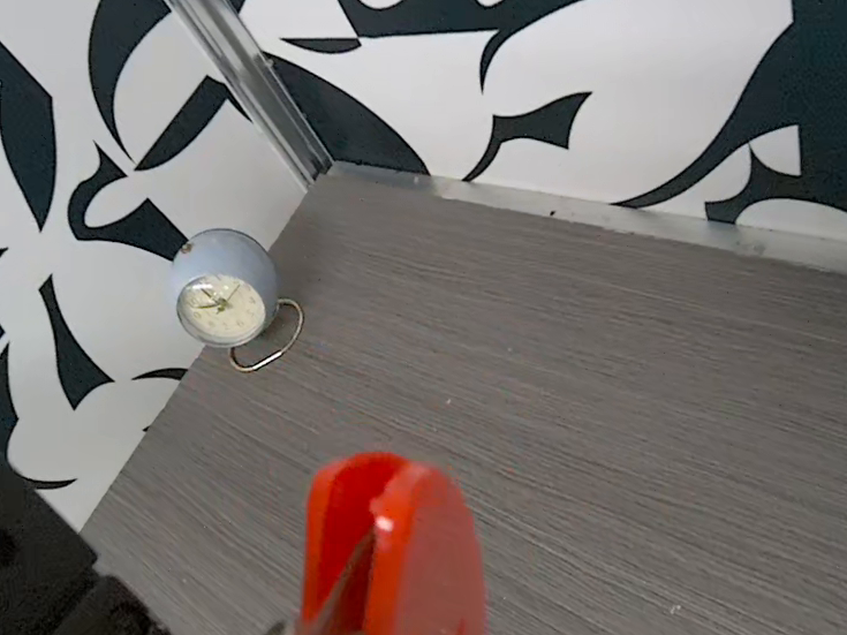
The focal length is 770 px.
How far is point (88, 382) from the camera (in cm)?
71.7
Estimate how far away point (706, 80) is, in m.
0.46
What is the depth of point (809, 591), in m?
0.38
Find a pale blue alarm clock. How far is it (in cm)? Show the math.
Pixel: (228, 303)
Endpoints: (195, 337), (271, 261)
Apparent size = √((271 − 195)² + (337 − 261)²) = 107 px
Actual size ≈ 8.7 cm
Distance from the camera = focal length × actual size ÷ apparent size = 770 × 8.7 ÷ 107 = 62.6 cm
